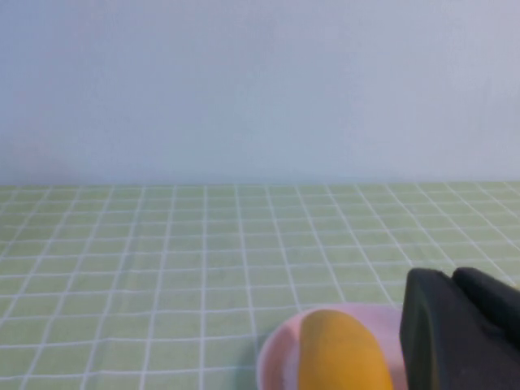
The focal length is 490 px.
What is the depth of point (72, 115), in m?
0.731
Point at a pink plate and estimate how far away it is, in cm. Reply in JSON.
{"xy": [277, 366], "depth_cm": 41.9}
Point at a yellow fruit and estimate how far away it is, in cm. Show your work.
Position in the image: (342, 357)
Opposite edges: (300, 349), (380, 349)
Apparent size = 380 − 300 = 80 px
Real size ≈ 6.0 cm
Depth = focal length × real size ÷ apparent size = 490 × 6.0 ÷ 80 = 36.8 cm
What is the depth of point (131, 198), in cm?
76.0
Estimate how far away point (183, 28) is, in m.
0.677
